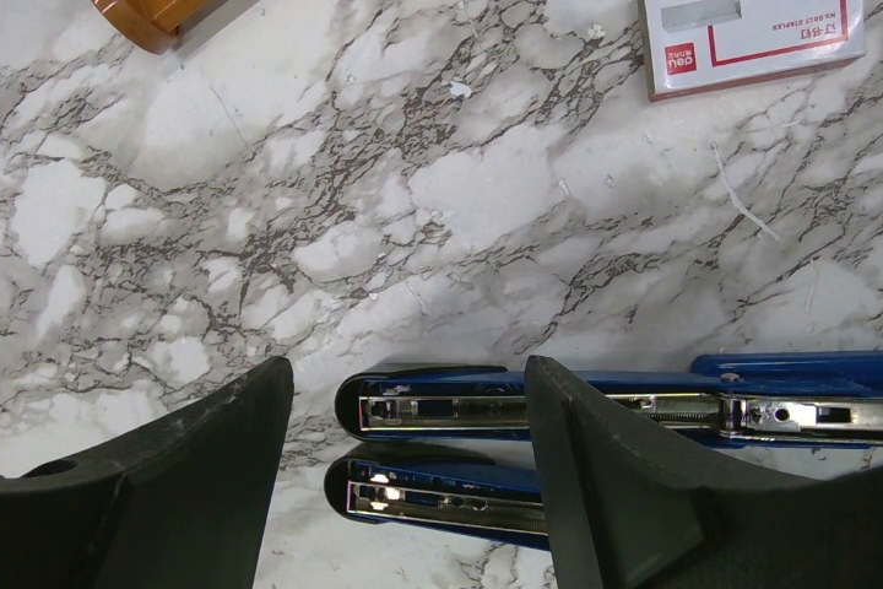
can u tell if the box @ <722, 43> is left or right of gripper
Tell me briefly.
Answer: Going by the photo, right.
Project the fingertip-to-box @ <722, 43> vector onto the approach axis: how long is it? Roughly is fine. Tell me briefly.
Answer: About 11 cm, forward only.
